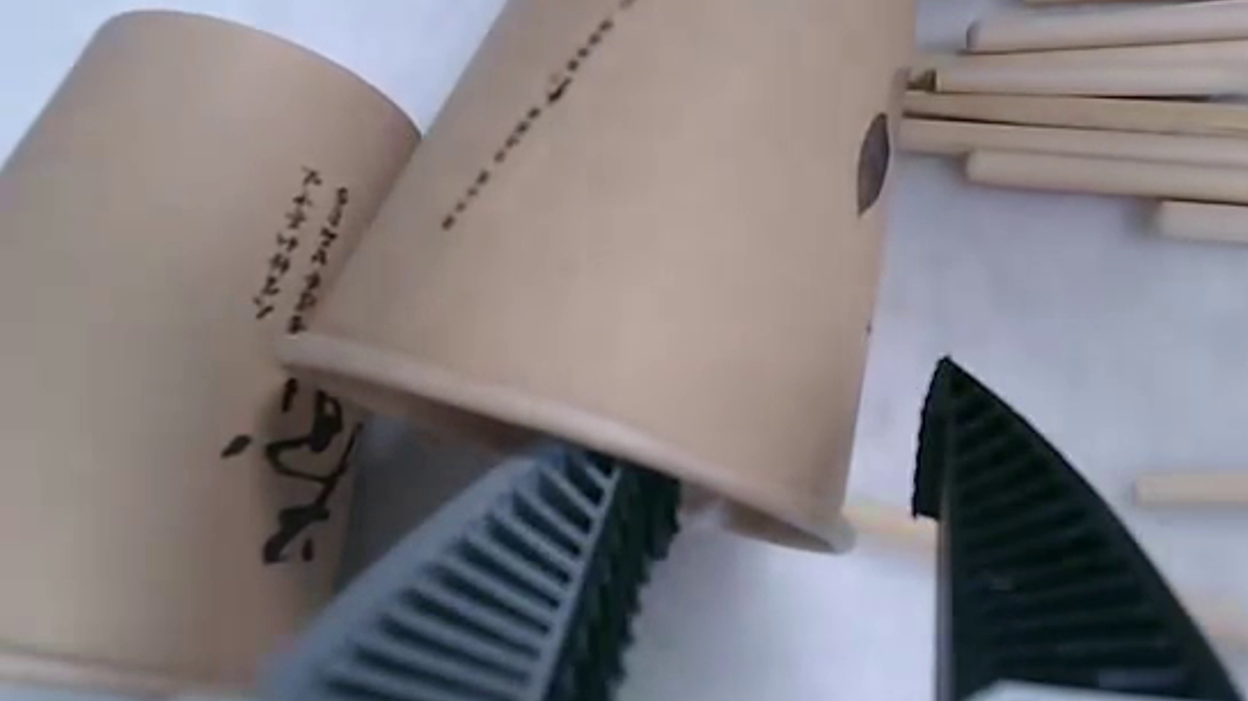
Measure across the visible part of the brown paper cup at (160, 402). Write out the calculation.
Actual size ≈ 7.7 cm
Edges: (107, 685), (233, 26)
Apparent size = √((233 - 107)² + (685 - 26)²) = 671 px
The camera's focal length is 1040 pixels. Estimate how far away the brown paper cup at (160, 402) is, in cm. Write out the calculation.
Distance from the camera = focal length × actual size / apparent size = 1040 × 7.7 / 671 = 11.9 cm
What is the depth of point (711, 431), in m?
0.101
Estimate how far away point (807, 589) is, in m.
0.148
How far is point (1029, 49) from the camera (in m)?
0.159
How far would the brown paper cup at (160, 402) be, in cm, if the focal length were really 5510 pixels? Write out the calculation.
Distance from the camera = focal length × actual size / apparent size = 5510 × 7.7 / 671 = 63.2 cm
